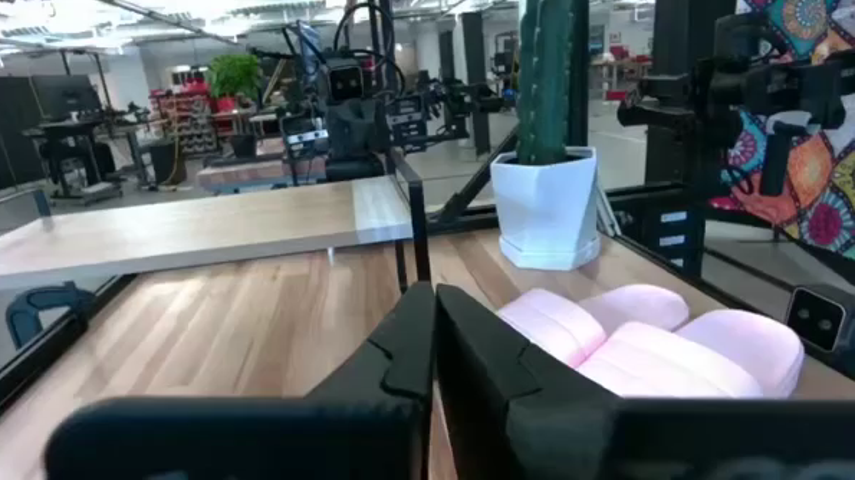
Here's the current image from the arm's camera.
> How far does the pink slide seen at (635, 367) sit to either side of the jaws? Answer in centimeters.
To be in line with the pink slide seen at (635, 367), the fingertips should slide 15 centimeters to the right.
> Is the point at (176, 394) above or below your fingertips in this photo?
In the photo, the point at (176, 394) is below the fingertips.
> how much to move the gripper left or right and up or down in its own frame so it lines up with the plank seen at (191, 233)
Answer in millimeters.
In the gripper's own frame, pointing the fingers straight at the plank seen at (191, 233) calls for a shift of 190 millimeters to the left and 88 millimeters down.
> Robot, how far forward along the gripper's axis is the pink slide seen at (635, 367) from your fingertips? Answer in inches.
The approach-axis offset between the TCP and the pink slide seen at (635, 367) is 7 inches.
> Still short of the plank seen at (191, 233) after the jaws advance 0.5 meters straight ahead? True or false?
False
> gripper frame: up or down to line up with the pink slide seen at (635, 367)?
In the end effector's frame, the vertical direction toward the pink slide seen at (635, 367) is down.
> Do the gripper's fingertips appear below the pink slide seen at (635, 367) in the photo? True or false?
False.
